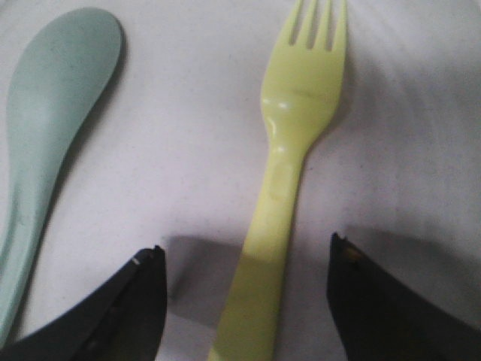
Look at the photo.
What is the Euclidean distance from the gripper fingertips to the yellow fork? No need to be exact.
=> roughly 7 centimetres
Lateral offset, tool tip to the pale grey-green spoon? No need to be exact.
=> Looks like 6 centimetres left.
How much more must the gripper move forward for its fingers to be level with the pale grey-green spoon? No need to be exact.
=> 3 centimetres more.
